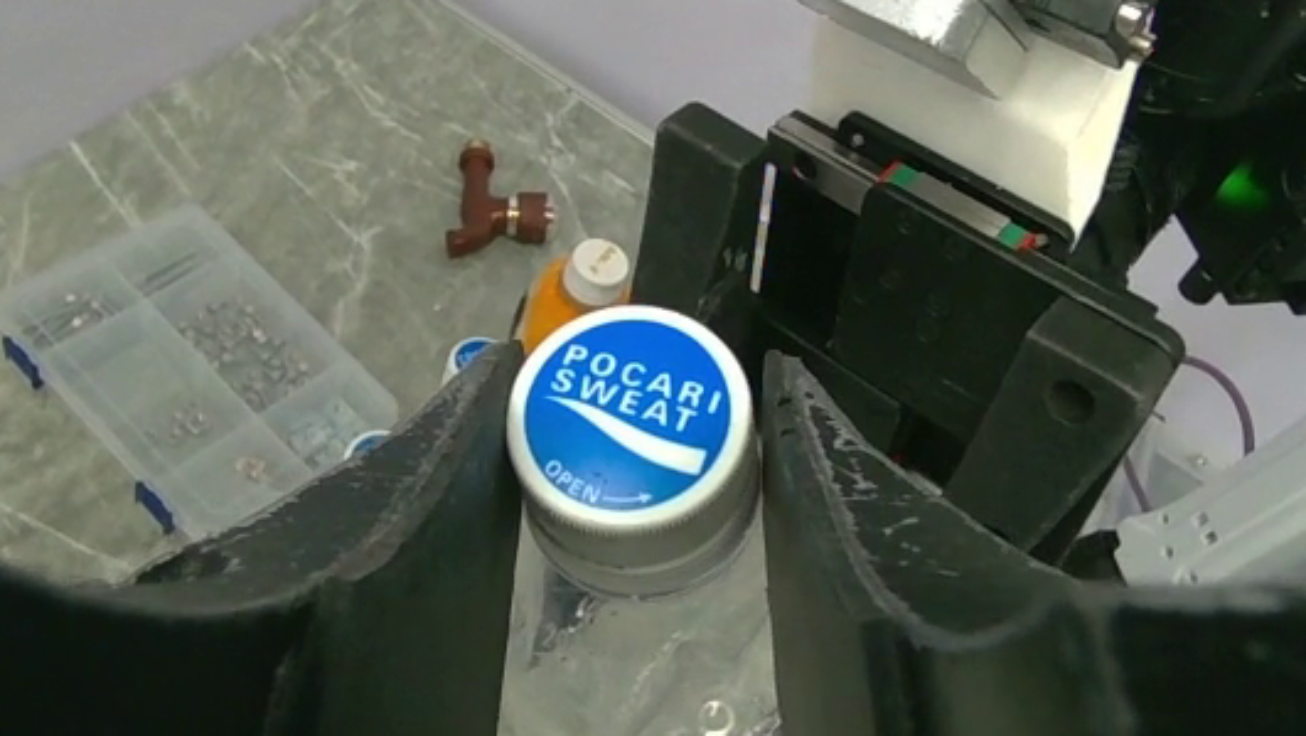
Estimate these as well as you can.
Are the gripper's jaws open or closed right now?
The jaws are partly open, with a capped bottle between them.
Give me the range from the camera to the blue cap seen at column 630, row 412. (Unit: m) Round it.
roughly 0.12m
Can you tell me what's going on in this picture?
A dark gripper is around a clear bottle with a blue and white cap, above a grey marbled surface that also holds a clear compartment box of small metal parts, a brown pipe-like fitting and an orange bottle.
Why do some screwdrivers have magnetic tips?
A magnetic tip holds a steel screw in place so it doesn't fall off while you line it up.
Does a 0.04m opening suffice to grasp the blue cap seen at column 630, row 412 across its width?
yes
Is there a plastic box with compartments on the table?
Yes, there is.
